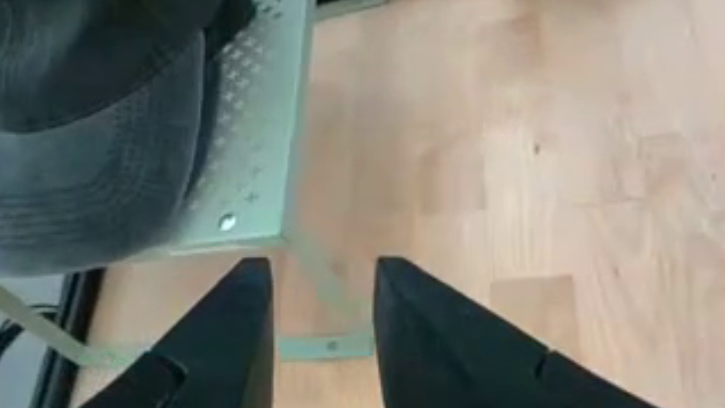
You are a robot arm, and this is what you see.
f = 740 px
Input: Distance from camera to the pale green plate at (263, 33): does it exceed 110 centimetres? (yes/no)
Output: No
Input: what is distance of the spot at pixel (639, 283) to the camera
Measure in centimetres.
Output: 44.9 centimetres
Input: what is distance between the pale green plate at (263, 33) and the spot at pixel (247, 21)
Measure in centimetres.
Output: 1.2 centimetres
